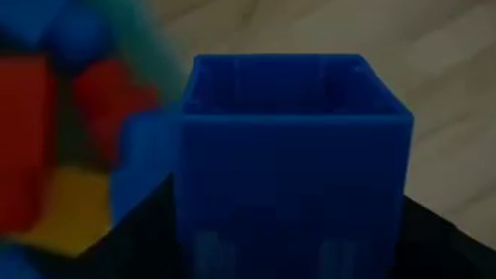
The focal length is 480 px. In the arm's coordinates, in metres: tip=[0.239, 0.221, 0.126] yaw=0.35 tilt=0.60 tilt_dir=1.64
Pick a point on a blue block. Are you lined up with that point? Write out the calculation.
Blue block: pixel (295, 188)
Where the gripper would land if lowered straight down: (276, 193)
Error right in the image ≈ -0.009 m (measured parallel to the ground, though from here the point appears right of the landing spot)
Error up in the image ≈ -0.001 m
Image right, in the arm's axes = (cos(yaw), sin(yaw)) = (cos(0.35), sin(0.35)) = (0.939, 0.343)
Image up, in the arm's axes = (-sin(yaw), cos(yaw)) = (-0.343, 0.939)
Move = error right · image right + error up · image up = -0.009 · (0.939, 0.343) + (-0.001) · (-0.343, 0.939) = (-0.008, -0.004) m
Target = tip + move = (0.239, 0.221) + (-0.008, -0.004) = (0.231, 0.217) m
Length of the move = √((-0.008)² + (-0.004)²) = 0.009 m
Lined up (within 0.02 m)? 0.009 < 0.02, so yes
